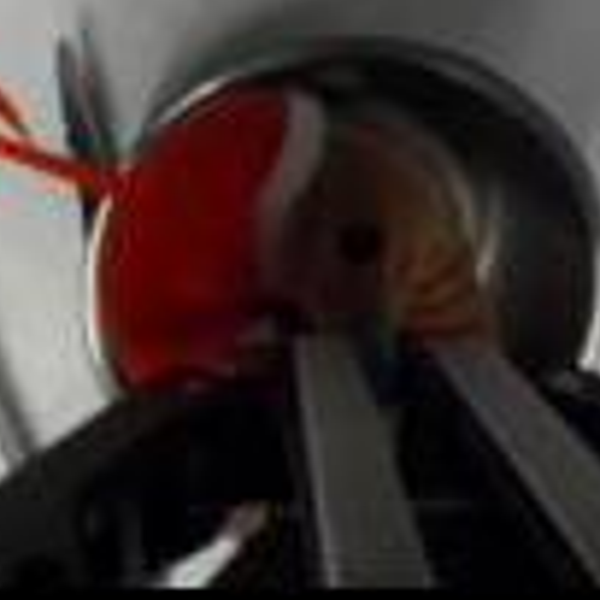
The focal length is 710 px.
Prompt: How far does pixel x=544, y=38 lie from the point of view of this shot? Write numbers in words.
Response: twenty-one centimetres

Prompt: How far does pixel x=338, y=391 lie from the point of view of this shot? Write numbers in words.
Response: ten centimetres

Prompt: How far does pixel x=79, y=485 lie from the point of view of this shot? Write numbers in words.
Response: nine centimetres

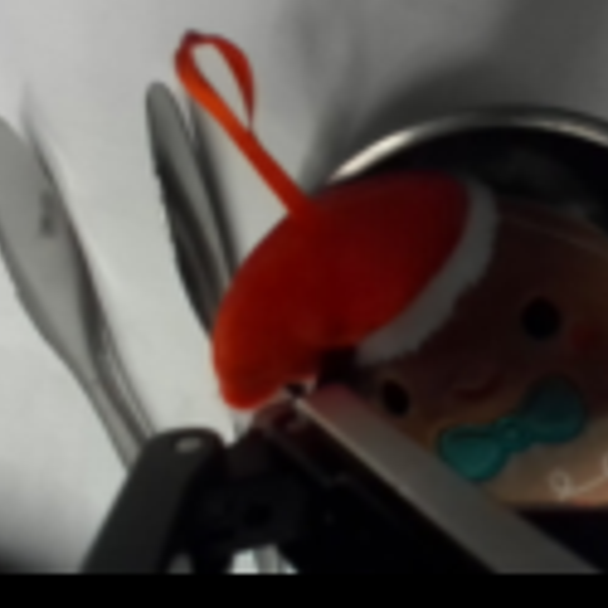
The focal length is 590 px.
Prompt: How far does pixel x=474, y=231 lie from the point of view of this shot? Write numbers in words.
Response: twelve centimetres

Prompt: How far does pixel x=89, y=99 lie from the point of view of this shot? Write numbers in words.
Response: nineteen centimetres

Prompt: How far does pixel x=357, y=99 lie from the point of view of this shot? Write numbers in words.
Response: eighteen centimetres

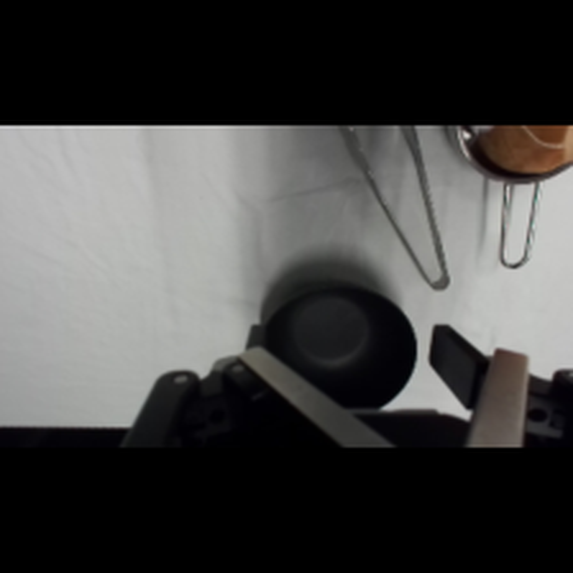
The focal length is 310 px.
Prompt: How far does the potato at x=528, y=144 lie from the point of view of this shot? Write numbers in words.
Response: twenty-five centimetres

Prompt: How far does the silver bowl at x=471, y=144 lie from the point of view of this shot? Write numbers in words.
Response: twenty-seven centimetres

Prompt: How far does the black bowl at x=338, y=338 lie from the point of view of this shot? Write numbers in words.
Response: thirty-nine centimetres

